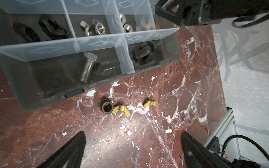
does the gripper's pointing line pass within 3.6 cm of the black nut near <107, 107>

nope

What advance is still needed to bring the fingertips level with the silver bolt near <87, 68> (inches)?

3.9 in

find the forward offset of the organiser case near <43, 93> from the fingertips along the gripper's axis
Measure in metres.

0.068 m

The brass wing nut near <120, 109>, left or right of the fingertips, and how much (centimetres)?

2.5 cm to the left

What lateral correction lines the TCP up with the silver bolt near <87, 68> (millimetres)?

79 mm to the left

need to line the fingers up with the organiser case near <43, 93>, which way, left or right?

left

